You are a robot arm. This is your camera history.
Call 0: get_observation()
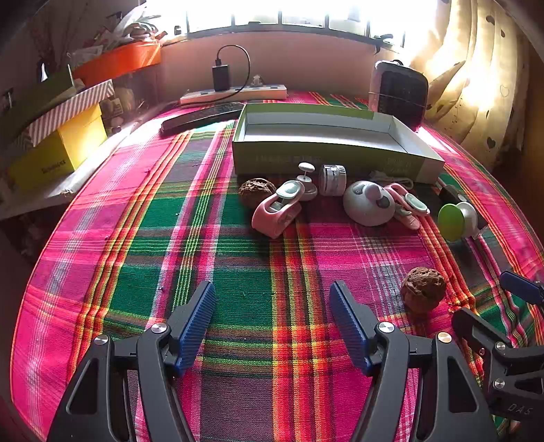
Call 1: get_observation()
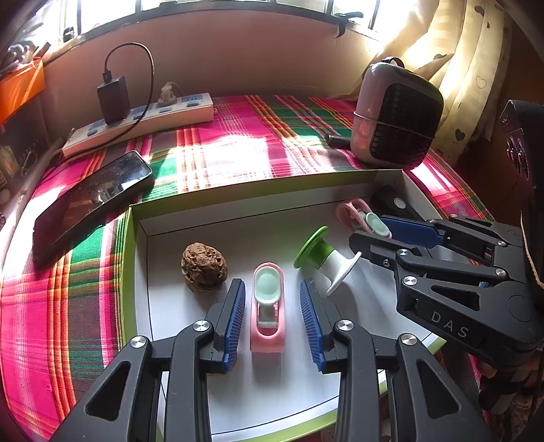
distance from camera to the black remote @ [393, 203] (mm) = 168
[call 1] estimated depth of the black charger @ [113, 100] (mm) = 207
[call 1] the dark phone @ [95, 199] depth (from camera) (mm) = 152
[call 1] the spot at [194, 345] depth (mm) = 65
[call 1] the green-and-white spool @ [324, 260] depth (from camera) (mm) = 123
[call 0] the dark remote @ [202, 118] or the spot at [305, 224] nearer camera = spot at [305, 224]
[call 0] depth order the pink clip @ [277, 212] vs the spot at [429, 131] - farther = spot at [429, 131]
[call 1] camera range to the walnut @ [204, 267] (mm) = 107
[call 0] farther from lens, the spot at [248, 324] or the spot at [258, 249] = spot at [258, 249]
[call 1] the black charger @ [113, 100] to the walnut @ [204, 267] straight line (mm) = 294
